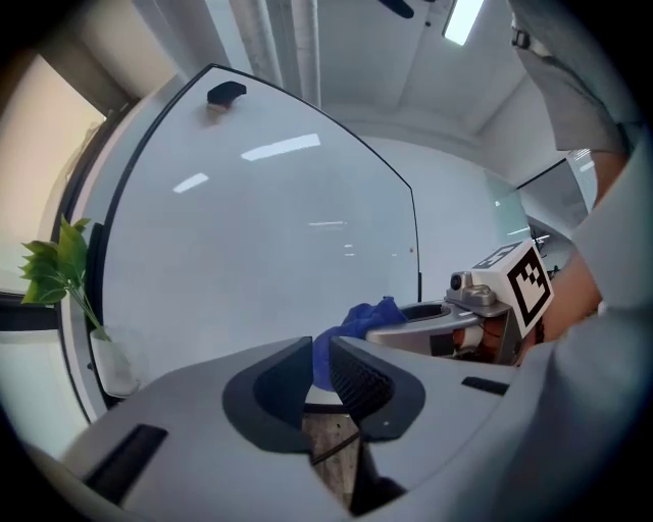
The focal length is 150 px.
Query: Is the spot at pixel (291,310) farther from the camera than the spot at pixel (278,401), or is it the other way around?
Result: The spot at pixel (291,310), it's more distant.
Query: How far off is the spot at pixel (287,357) from whoever took this picture?
Result: Depth: 7.8 centimeters.
Query: Could you figure out which of the spot at pixel (289,138) and the spot at pixel (388,172) is farther away?
Result: Farther: the spot at pixel (388,172)
Query: Under 64 centimeters from the camera, the spot at pixel (295,283)?
Result: yes
Query: Report the depth value at the spot at pixel (200,301).
Result: 23.1 centimeters, roughly.
Query: How far is the spot at pixel (295,283) located from the spot at pixel (291,310)?
Result: Approximately 6.4 centimeters.
